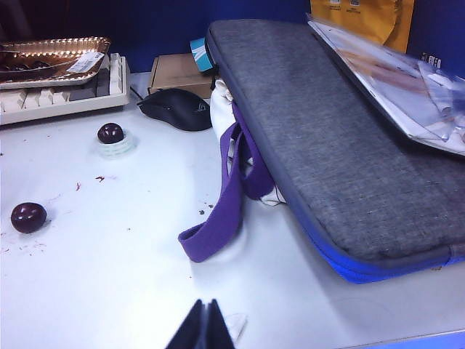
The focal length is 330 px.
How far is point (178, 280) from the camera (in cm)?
26.2
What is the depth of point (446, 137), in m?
0.27
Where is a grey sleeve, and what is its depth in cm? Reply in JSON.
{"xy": [327, 131], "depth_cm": 29.7}
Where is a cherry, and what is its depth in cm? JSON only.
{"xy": [28, 217], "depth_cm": 30.7}
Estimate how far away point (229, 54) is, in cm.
40.2
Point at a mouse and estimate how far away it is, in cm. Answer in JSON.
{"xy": [176, 109], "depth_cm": 46.3}
